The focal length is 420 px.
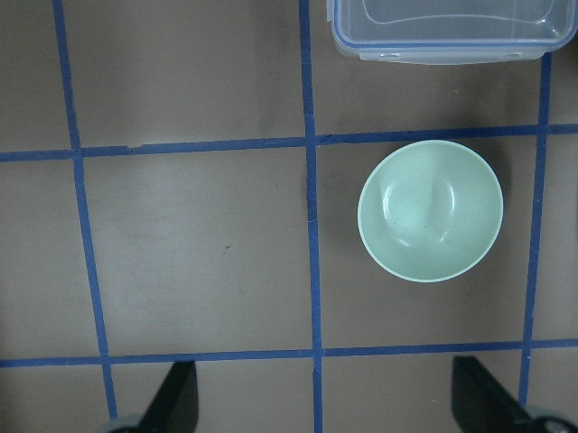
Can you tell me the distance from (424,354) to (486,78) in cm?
30.8

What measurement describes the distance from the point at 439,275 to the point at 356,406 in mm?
200

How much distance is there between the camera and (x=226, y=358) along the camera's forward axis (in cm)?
48.4

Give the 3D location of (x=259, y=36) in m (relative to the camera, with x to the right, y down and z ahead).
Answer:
(-0.030, -0.180, 0.416)

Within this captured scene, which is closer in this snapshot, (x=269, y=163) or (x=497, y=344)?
(x=269, y=163)

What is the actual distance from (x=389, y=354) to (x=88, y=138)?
40.7 cm

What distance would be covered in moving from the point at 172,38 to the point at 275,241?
232 mm

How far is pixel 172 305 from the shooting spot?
18.57 inches

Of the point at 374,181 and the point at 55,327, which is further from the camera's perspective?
the point at 55,327

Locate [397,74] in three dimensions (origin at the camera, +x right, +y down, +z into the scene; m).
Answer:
(0.108, -0.145, 0.422)

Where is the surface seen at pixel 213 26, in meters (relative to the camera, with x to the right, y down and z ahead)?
(-0.076, -0.190, 0.415)

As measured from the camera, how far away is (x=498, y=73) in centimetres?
42.0

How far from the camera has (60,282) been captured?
0.467 meters

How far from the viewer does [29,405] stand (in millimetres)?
496

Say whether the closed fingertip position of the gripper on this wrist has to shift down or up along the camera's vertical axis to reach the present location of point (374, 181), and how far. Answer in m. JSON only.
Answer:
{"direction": "up", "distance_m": 0.094}

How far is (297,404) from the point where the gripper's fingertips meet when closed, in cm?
37.3

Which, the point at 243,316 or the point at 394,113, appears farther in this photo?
the point at 243,316

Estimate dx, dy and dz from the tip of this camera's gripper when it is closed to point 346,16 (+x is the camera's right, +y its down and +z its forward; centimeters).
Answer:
(3.3, -22.2, 18.0)

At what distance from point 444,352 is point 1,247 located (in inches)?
20.14

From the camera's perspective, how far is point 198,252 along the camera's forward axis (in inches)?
18.09

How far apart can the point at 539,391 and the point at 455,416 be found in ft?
1.440

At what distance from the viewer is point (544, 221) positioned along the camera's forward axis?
44.9 centimetres

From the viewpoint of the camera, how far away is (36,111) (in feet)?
1.421

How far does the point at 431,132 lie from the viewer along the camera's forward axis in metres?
0.433

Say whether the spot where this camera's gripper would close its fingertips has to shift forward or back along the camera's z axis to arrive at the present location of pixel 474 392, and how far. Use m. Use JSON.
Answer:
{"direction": "back", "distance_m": 0.032}
